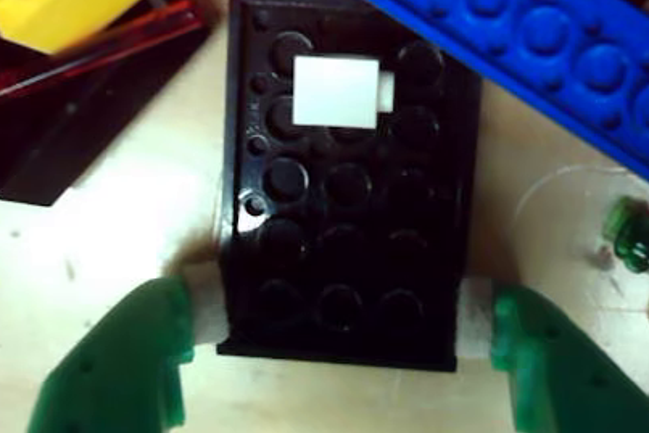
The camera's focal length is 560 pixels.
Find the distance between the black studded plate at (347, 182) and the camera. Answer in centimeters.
Maybe 9.3cm.
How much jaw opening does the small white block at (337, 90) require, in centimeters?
It's about 1.5cm across.
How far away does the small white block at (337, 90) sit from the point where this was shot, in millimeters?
About 84mm from the camera.
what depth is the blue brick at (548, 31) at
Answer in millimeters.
85mm, roughly.
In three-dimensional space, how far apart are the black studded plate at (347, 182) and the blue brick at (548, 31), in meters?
roughly 0.039m
